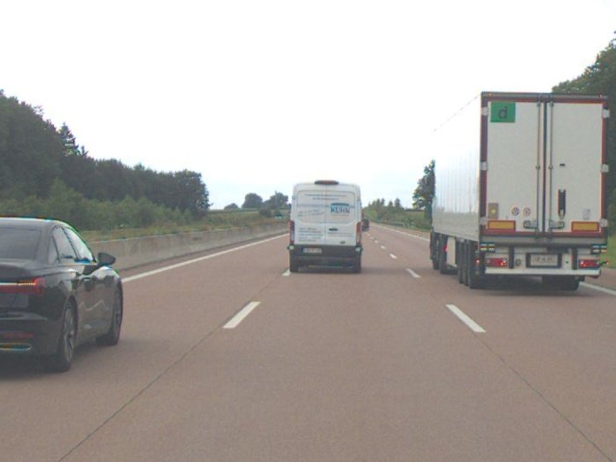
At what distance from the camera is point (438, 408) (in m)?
11.6

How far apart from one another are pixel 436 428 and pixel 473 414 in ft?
2.68

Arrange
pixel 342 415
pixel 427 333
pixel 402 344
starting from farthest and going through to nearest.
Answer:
1. pixel 427 333
2. pixel 402 344
3. pixel 342 415

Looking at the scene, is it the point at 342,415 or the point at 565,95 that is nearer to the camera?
the point at 342,415

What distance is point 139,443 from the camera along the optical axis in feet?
31.9

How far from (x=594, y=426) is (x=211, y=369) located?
5040 millimetres

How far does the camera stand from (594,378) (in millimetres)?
13771

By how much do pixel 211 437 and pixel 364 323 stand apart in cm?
1085

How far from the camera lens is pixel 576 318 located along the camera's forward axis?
73.0ft

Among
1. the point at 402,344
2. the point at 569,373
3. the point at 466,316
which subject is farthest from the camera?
the point at 466,316

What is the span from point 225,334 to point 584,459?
390 inches

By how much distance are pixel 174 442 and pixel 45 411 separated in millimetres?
1918

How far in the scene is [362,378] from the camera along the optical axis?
13.8m

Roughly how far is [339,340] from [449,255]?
66.7 ft

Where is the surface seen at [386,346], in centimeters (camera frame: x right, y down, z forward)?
(94, 132, 1706)

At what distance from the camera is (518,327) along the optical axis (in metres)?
20.2

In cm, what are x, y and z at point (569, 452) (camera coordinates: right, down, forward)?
(174, 140, 942)

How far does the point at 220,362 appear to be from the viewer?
49.6 ft

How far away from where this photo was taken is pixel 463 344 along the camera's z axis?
57.0 ft

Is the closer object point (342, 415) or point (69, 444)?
point (69, 444)

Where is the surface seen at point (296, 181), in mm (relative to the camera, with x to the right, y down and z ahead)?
(-269, -1208, 37225)

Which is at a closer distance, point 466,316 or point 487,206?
point 466,316

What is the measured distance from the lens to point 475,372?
1430 centimetres
